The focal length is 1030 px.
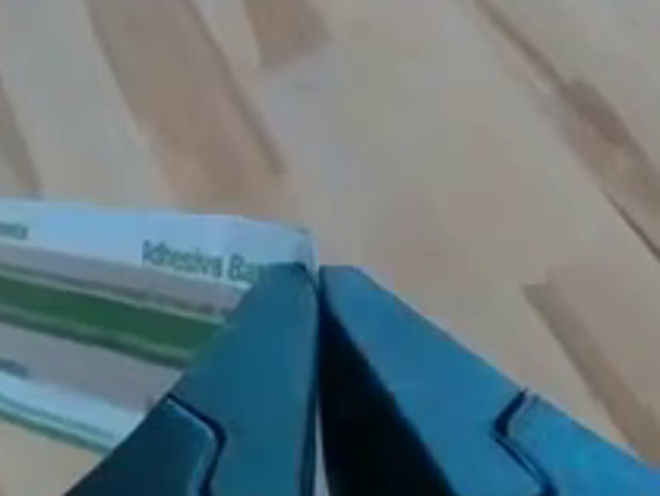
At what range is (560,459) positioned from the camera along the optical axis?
70 mm

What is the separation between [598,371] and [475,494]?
0.894ft

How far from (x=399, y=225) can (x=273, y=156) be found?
5.6 centimetres

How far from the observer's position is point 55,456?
0.330 m

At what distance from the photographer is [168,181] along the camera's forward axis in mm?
381

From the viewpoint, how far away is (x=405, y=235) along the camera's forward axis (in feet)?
1.176

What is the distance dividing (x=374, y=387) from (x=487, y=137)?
30.2 cm

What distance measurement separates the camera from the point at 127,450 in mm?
68

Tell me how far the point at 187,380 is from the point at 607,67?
336 millimetres

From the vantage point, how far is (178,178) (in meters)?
0.381

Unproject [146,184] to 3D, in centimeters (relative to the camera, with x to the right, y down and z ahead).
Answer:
(-6.9, -2.4, 38.1)

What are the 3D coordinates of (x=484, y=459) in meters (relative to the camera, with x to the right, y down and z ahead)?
(0.010, 0.013, 0.069)

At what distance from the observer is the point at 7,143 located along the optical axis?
1.305ft

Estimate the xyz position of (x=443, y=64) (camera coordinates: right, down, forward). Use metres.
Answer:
(0.043, -0.071, 0.395)

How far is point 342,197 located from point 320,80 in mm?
55

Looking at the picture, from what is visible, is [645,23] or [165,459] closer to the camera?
[165,459]

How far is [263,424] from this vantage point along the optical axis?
7.2 cm

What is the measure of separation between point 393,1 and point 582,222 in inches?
4.88

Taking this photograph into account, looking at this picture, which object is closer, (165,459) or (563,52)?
(165,459)

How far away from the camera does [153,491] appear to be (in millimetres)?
63
